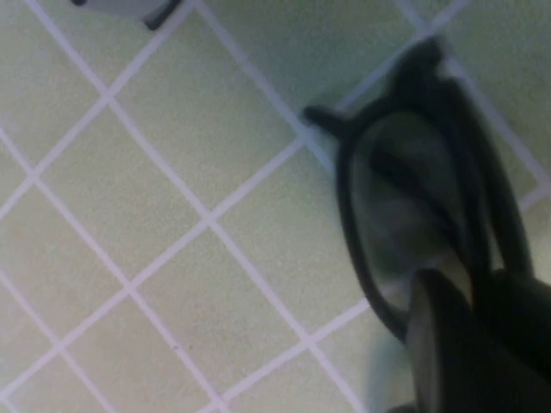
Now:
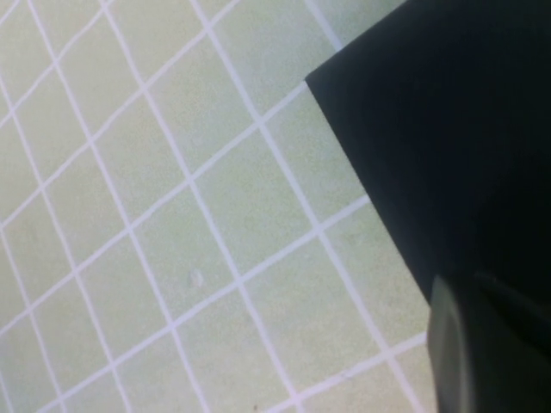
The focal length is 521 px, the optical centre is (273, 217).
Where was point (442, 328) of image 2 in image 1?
on the gripper
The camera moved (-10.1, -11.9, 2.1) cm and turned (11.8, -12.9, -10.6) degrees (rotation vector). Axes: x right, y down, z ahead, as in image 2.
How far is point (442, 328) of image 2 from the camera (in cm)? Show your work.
In image 1: it moves with the camera, so can't triangulate
Depth by eye ≈ 10.9 cm
